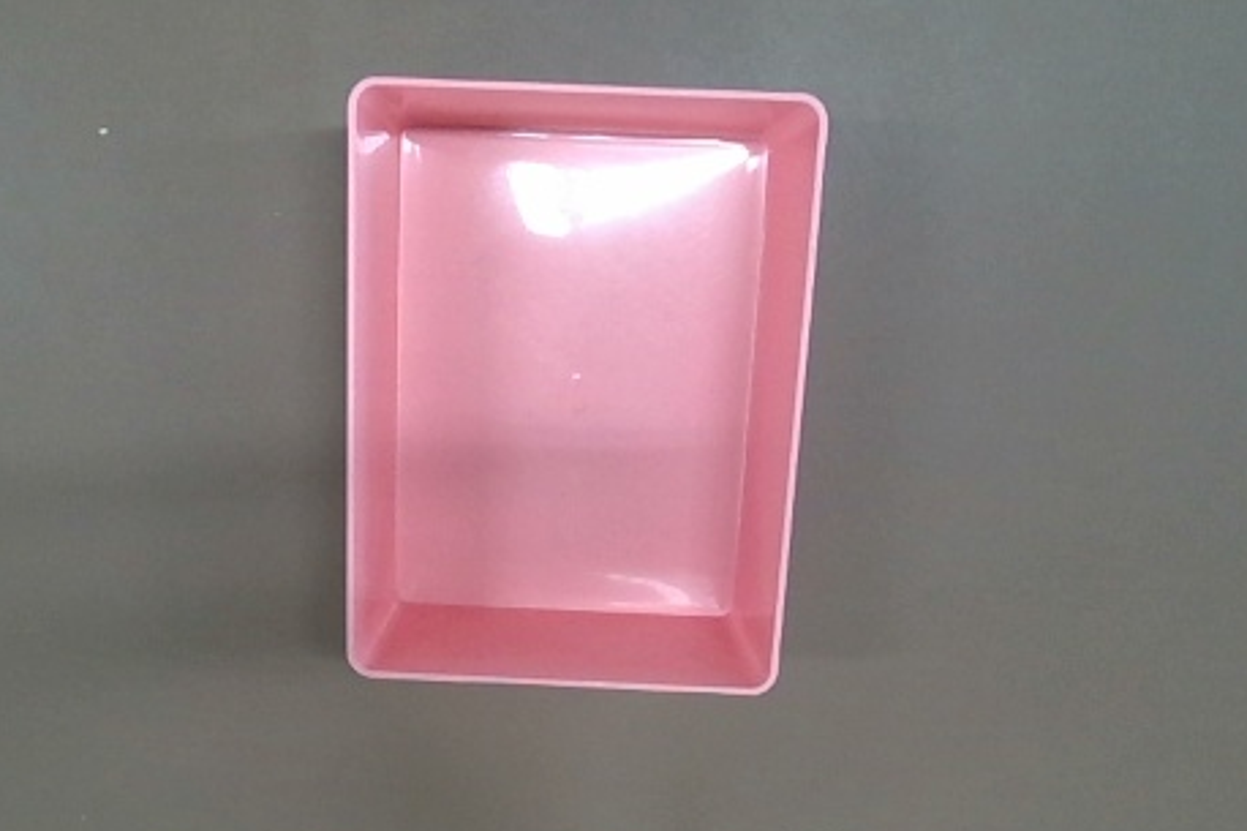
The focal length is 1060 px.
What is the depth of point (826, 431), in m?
0.66
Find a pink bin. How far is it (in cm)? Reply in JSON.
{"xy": [584, 262], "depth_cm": 63.8}
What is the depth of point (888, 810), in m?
0.71
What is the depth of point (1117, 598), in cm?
67.4
